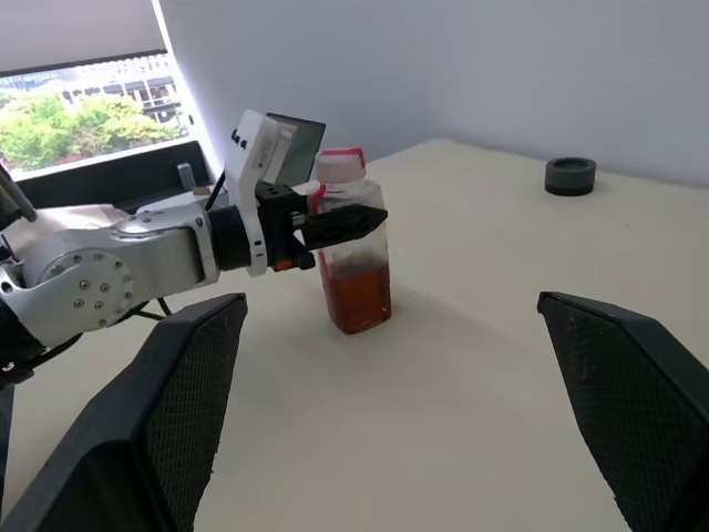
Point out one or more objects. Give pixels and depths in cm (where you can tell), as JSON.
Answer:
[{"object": "bottle", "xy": [355, 251], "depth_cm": 35.8}, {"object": "drink", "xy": [357, 297], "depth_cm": 38.0}, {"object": "desk", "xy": [464, 389]}]

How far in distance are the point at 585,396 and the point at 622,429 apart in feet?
0.038

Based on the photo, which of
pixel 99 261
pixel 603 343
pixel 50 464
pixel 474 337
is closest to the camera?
pixel 50 464

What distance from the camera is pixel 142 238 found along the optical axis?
0.947 ft

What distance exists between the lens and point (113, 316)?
0.285 meters

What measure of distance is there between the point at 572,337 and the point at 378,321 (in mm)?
314

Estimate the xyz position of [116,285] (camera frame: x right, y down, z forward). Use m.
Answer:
(-0.150, 0.013, 0.280)

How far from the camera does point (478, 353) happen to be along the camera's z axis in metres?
0.355

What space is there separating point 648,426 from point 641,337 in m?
0.014

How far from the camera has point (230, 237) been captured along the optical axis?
0.316 m

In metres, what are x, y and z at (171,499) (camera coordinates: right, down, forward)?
(-0.026, 0.034, 0.062)

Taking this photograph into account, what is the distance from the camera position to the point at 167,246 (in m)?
0.295

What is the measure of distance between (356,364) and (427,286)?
0.422ft

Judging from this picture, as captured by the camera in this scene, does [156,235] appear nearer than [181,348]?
No

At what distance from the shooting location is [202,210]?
0.314 meters

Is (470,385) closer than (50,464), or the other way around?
(50,464)

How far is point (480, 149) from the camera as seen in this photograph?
827mm

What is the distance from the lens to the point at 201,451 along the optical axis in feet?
0.238
